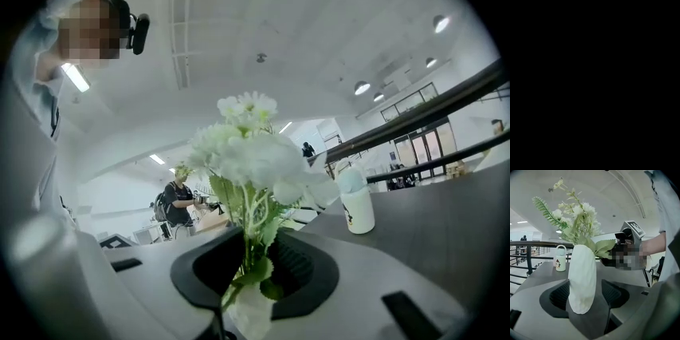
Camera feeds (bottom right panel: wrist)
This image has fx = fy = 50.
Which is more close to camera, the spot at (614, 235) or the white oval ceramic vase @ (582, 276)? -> The white oval ceramic vase @ (582, 276).
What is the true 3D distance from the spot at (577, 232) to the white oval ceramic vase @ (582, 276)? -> Roughly 10.6 cm.
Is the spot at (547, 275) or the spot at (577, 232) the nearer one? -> The spot at (577, 232).
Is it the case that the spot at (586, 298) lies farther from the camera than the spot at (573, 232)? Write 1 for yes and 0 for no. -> 0
